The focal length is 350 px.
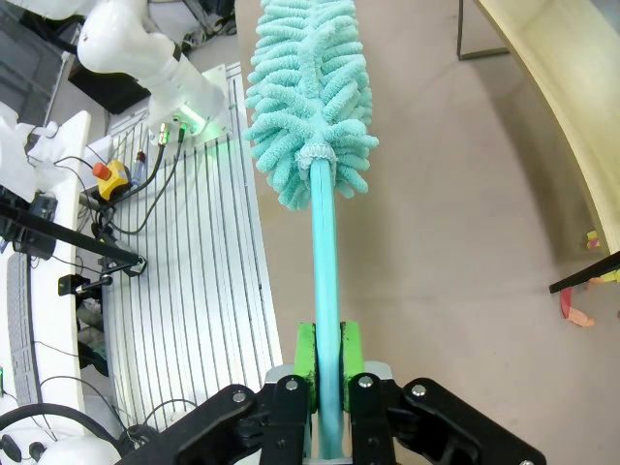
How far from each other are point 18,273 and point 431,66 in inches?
42.85

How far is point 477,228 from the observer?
427mm

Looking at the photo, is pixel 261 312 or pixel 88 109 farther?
pixel 88 109

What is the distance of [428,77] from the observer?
0.505 m

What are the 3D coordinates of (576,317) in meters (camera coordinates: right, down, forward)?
(0.351, 0.101, 0.353)

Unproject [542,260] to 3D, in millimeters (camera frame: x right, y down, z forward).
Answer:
(308, 27, 389)

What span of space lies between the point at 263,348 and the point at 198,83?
576 mm

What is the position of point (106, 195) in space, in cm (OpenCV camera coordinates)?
(-51.3, -11.4, 78.3)

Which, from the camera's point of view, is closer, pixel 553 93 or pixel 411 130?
pixel 553 93

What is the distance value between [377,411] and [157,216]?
30.41 inches

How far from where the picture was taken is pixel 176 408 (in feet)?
2.048

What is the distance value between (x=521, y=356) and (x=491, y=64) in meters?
0.457

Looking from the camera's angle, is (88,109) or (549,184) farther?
(88,109)

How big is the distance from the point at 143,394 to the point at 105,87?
6.350ft

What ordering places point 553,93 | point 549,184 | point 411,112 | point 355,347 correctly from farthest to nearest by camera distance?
point 411,112 → point 549,184 → point 553,93 → point 355,347

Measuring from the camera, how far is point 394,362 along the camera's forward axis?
1.363 ft

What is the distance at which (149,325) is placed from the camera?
0.692 metres

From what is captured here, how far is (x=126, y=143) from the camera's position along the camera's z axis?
0.864 meters

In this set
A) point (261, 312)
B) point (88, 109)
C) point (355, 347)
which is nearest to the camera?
point (355, 347)

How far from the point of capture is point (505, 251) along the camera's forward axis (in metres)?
0.408

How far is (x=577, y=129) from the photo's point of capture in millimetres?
266

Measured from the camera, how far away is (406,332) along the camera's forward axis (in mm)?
421

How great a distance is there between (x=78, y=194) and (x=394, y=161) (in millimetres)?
762
